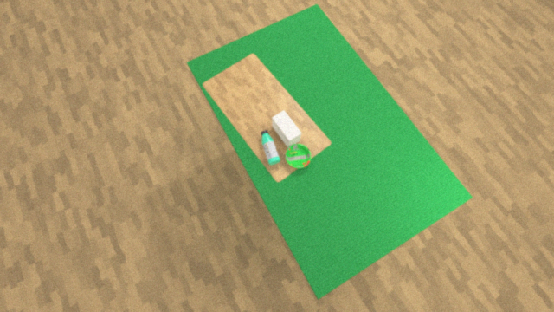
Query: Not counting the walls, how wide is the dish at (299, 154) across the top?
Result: 8.9 centimetres
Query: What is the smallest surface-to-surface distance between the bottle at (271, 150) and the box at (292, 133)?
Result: 3.1 centimetres
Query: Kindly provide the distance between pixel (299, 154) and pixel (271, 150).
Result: 11.7 centimetres
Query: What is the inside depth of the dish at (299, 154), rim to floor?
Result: 1.9 centimetres
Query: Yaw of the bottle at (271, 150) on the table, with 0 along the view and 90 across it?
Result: 19 degrees
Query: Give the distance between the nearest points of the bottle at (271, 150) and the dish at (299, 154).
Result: 2.2 centimetres
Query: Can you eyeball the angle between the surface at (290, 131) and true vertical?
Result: 89 degrees
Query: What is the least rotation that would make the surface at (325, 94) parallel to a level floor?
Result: 0 degrees
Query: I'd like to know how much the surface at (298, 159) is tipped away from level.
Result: 1 degree
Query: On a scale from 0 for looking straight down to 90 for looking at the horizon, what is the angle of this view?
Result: 19 degrees
